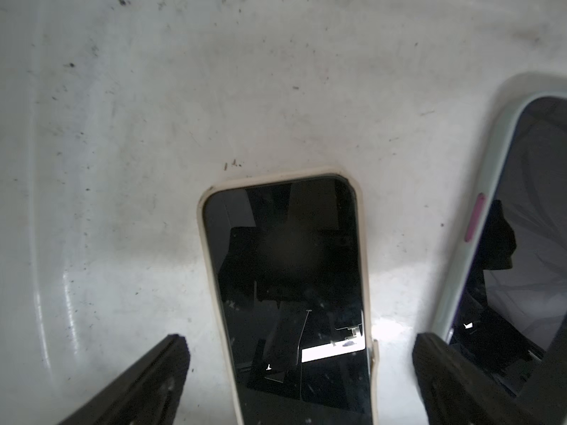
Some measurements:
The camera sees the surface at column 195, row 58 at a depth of 11 cm.
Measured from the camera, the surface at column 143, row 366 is 8 cm away.
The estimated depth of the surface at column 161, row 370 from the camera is 8 cm.
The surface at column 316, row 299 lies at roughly 12 cm from the camera.
